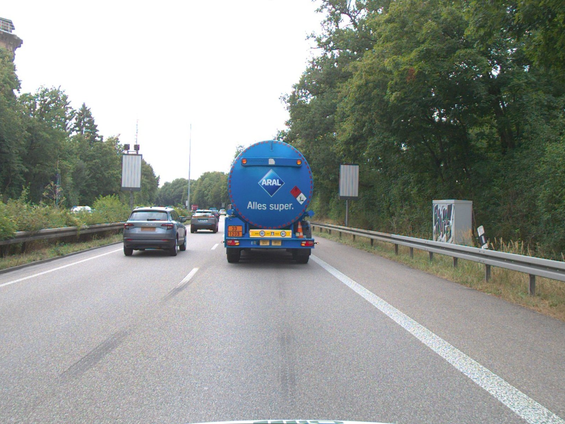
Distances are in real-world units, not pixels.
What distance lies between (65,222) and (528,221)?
52.4 ft

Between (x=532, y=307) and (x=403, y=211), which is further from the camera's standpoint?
(x=403, y=211)

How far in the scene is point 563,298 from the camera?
392 inches

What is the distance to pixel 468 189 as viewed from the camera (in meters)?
23.9

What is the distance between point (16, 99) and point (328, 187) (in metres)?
34.3

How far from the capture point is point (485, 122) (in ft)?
78.0

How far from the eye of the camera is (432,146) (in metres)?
26.0

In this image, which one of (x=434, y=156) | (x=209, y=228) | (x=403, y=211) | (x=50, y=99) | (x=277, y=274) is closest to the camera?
(x=277, y=274)

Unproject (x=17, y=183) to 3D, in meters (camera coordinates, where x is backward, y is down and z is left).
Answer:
(-61.57, -2.97, 28.99)

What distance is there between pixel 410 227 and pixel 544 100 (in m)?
10.9

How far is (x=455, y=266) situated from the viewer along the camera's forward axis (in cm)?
1471

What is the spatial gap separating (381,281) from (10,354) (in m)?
8.34

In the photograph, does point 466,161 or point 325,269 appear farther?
point 466,161

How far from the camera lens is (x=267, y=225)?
1510 cm

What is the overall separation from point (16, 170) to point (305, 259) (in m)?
47.3

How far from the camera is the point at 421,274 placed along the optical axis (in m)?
14.1

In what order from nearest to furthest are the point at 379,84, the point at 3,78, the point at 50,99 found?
the point at 379,84
the point at 3,78
the point at 50,99

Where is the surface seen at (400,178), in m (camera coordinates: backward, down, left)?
(-34.41, -1.88, -7.08)

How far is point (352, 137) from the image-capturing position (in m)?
26.6

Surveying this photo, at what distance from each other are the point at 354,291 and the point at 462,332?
3.72m

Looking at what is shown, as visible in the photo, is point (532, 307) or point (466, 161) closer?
point (532, 307)

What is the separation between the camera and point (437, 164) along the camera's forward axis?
84.0 feet

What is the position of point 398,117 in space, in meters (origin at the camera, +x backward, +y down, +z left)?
(-21.86, -3.45, -4.44)
